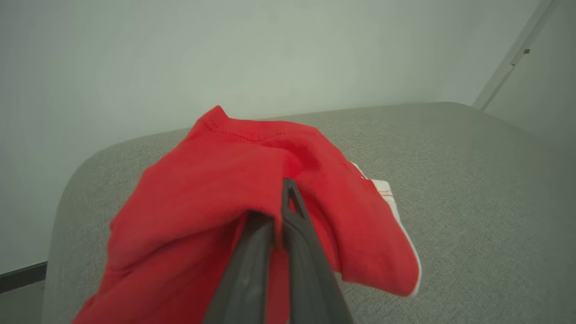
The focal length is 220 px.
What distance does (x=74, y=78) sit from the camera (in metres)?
0.258

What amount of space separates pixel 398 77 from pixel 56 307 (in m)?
0.647

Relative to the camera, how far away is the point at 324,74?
1.386 feet

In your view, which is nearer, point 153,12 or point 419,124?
point 153,12

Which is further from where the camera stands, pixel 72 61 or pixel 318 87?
pixel 318 87

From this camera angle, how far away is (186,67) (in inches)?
12.26

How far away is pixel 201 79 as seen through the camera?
33.1 cm

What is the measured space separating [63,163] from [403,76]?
26.80 inches

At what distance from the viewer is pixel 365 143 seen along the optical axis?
28.4 cm

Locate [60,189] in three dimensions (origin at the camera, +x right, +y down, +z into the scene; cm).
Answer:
(-36.5, 1.8, 33.4)

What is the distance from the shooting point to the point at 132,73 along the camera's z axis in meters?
0.285

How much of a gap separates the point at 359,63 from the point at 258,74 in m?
0.215

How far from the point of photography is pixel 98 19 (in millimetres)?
236

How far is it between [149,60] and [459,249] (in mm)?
408

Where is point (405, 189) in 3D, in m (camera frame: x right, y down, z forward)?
(0.119, 0.011, 0.225)

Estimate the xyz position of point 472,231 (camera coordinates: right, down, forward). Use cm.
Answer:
(17.0, 4.9, 20.0)

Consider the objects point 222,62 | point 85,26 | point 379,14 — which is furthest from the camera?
point 379,14

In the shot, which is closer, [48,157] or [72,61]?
[72,61]

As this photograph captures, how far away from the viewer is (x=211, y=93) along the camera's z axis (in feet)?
1.154

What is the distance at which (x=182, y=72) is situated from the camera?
313mm

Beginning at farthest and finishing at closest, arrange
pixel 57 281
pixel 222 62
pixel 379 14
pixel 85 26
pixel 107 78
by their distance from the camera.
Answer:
1. pixel 379 14
2. pixel 222 62
3. pixel 107 78
4. pixel 85 26
5. pixel 57 281

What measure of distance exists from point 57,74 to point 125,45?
0.283ft

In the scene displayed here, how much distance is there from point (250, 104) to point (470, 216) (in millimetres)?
352
